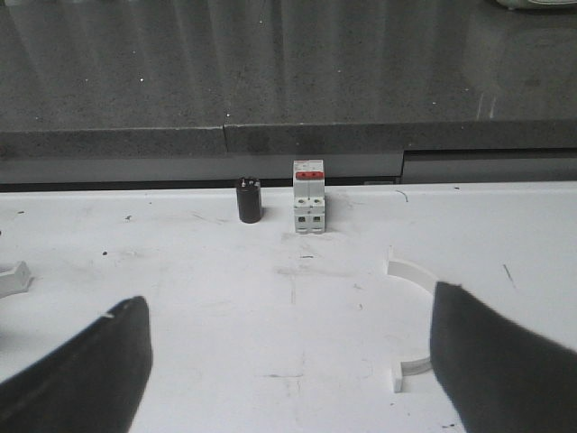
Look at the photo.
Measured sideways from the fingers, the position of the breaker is 1.9 cm to the right.
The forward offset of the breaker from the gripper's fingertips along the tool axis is 38.0 cm.
